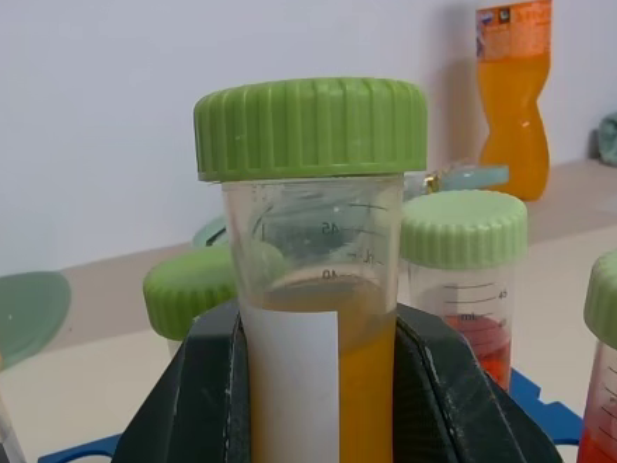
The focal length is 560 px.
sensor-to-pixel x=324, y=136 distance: 7.1 centimeters
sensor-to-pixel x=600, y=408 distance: 10.5 centimeters
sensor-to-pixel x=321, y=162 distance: 7.2 centimeters
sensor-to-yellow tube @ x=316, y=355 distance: 7.6 centimeters
